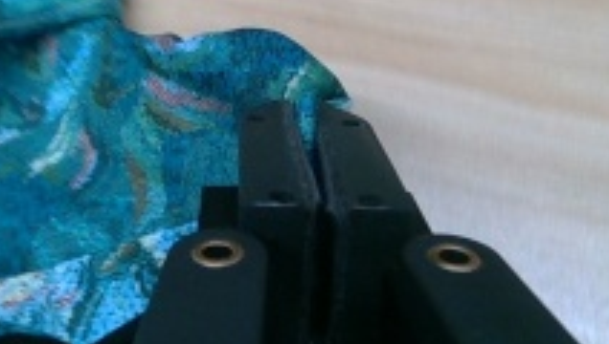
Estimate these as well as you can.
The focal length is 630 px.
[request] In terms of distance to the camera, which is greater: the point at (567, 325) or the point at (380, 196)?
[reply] The point at (567, 325).
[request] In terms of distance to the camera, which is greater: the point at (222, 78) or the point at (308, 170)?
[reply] The point at (222, 78).
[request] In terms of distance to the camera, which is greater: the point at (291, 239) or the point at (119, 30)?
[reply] The point at (119, 30).
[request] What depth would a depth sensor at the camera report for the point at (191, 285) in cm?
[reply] 6.5 cm.
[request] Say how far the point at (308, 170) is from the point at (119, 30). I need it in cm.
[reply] 9.5 cm.
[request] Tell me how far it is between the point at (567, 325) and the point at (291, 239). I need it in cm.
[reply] 8.2 cm.
